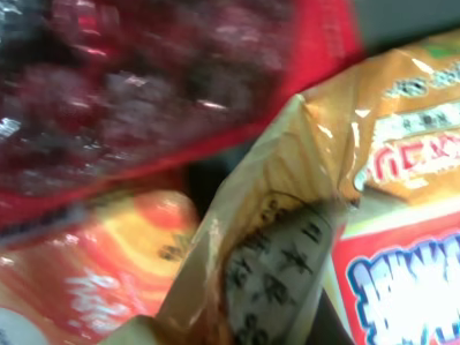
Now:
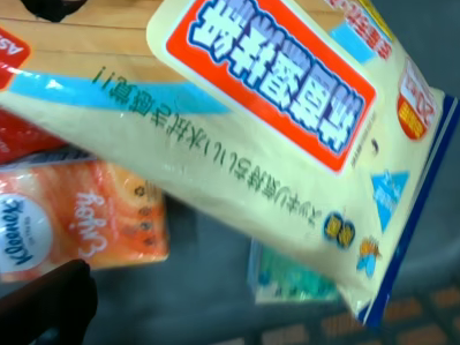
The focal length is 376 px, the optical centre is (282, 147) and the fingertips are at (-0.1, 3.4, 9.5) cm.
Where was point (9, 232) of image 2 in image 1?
out of view
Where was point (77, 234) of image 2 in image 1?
[85, 330]
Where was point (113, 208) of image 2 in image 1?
[133, 286]
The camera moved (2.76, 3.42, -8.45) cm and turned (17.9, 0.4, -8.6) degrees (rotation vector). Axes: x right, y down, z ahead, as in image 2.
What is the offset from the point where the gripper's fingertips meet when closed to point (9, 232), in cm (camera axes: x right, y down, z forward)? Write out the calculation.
In image 1: out of view, so can't triangulate
Estimated depth ≈ 16.4 cm
Right of the camera ≈ -12.1 cm
Down from the camera ≈ 3.8 cm
Offset = (right, down, depth) − fingertips = (-12.1, 3.8, 16.4) − (-0.1, 3.4, 9.5) = (-12.0, 0.4, 6.9) cm
Would the fingertips close on that exact spot? no
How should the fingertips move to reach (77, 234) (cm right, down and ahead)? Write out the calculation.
In image 1: (85, 330)
Lens distortion: small
Without the rotation = (85, 330) rotated by (-17.9, -0.4, 8.6) degrees = (-5, 465)
Shift in y = 465 − 234 = 231 px
Pixels from centre = 465 − 147 = 318 px
Depth = (focal length × move down − pixels from centre × move ahead) / shift = (376 × 3.42 − 318 × (-8.45)) / 231 = (1285.92 − (-2687.1)) / 231 = 3973.02 / 231 = 17.2 cm
Right of the camera = (x − centre x) × depth / focal length = (77 − 282) × 17.2 / 376 = -9.4 cm
Down from the camera = (y − centre y) × depth / focal length = (234 − 147) × 17.2 / 376 = 4.0 cm
Offset = (right, down, depth) − fingertips = (-9.4, 4.0, 17.2) − (-0.1, 3.4, 9.5) = (-9.3, 0.6, 7.7) cm
Would the fingertips close on that exact spot? no
